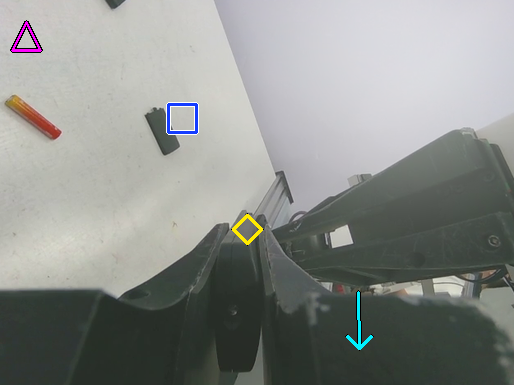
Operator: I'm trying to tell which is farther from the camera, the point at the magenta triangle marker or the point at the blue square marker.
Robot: The point at the blue square marker
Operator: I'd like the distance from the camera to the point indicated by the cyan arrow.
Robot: About 3.0 centimetres
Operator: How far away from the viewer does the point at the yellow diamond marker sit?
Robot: About 13.0 centimetres
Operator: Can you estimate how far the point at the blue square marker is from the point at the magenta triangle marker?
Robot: About 22.0 centimetres
